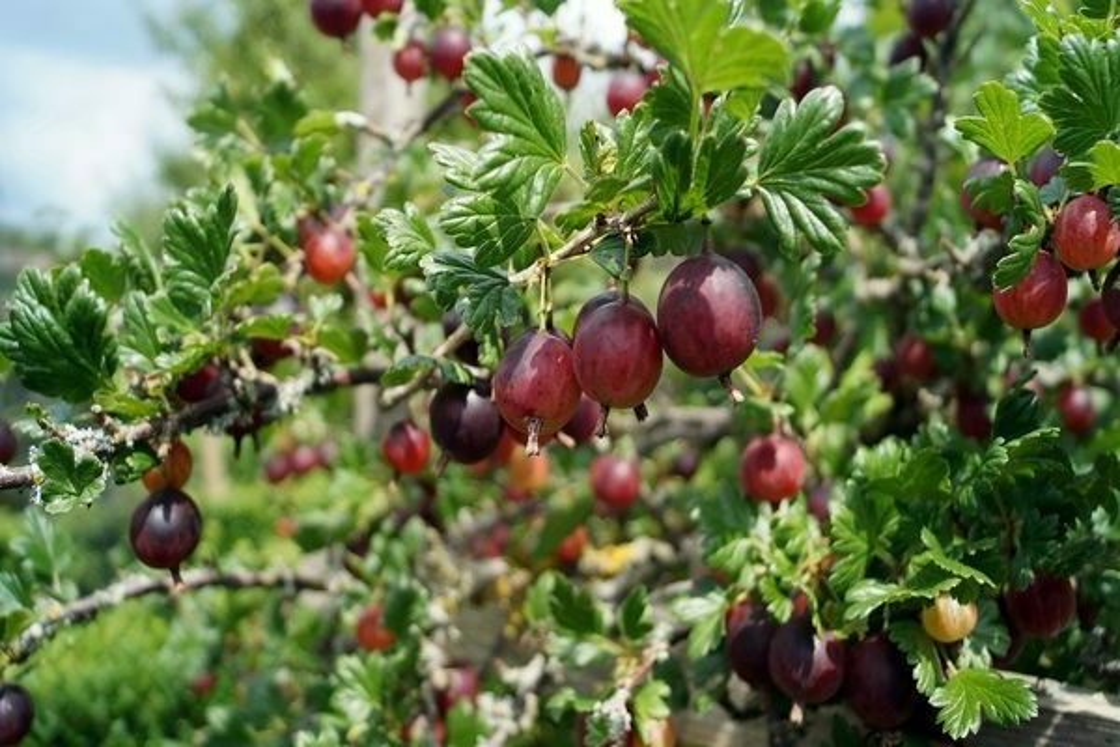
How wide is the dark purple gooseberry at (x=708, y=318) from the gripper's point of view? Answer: about 1.7 cm
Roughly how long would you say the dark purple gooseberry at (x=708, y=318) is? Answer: about 2.5 cm
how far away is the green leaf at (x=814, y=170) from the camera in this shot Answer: about 28.6 cm
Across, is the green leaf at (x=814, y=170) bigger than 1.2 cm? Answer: yep
